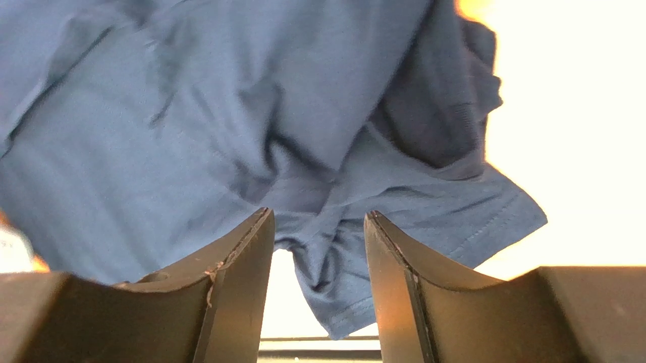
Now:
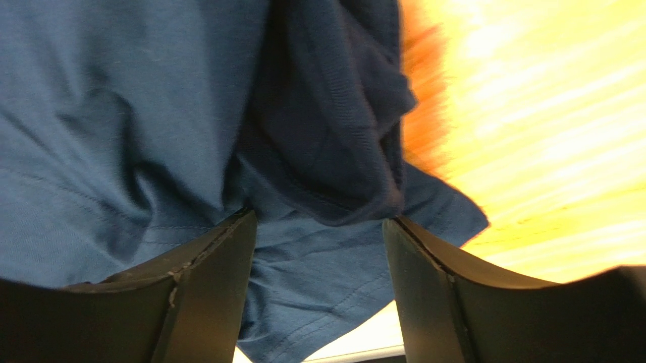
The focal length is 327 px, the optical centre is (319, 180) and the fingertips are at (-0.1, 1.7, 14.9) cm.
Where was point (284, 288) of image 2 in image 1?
[359, 256]
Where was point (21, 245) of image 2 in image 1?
[161, 192]
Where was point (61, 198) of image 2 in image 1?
[208, 156]
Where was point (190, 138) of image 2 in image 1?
[327, 116]
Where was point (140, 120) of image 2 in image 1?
[287, 102]
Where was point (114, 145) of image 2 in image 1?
[264, 118]
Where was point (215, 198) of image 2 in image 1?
[336, 161]
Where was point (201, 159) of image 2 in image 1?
[333, 130]
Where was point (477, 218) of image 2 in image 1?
[537, 215]
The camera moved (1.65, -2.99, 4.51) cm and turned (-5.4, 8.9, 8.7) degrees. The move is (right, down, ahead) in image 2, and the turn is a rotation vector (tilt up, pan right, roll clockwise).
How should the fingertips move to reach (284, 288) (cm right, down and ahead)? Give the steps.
Same point in image 1: (359, 256)
Lens distortion: small
Corrected for the turn = (359, 256) rotated by (5.4, -8.9, -8.7) degrees = (316, 221)
Disparity in y = 221 - 288 = -67 px
Pixels from centre = 221 - 180 = 41 px
Depth = (focal length × move down - pixels from centre × move ahead) / disparity = (327 × (-2.99) - 41 × 4.51) / (-67) = (-977.73 - 184.91) / (-67) = -1162.64 / (-67) = 17.4 cm
Right of the camera = (x - centre x) × depth / focal length = (284 - 319) × 17.4 / 327 = -1.9 cm
Down from the camera = (y - centre y) × depth / focal length = (288 - 180) × 17.4 / 327 = 5.7 cm
Offset = (right, down, depth) - fingertips = (-1.9, 5.7, 17.4) - (-0.1, 1.7, 14.9) = (-1.8, 4.0, 2.5) cm
Between the fingers? no
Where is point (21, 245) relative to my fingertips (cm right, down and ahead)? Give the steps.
Same point in image 1: (161, 192)
Lens distortion: small
Corrected for the turn = (161, 192) rotated by (5.4, -8.9, -8.7) degrees = (95, 191)
Disparity in x = 95 - 21 = 74 px
Pixels from centre = 95 - 319 = -224 px
Depth = (focal length × move right - pixels from centre × move ahead) / disparity = (327 × 1.65 - (-224) × 4.51) / 74 = (539.55 - (-1010.24)) / 74 = 1549.79 / 74 = 20.9 cm
Right of the camera ≈ -19.3 cm
Down from the camera ≈ 4.2 cm
Offset = (right, down, depth) - fingertips = (-19.3, 4.2, 20.9) - (-0.1, 1.7, 14.9) = (-19.2, 2.5, 6.0) cm
Between the fingers? no
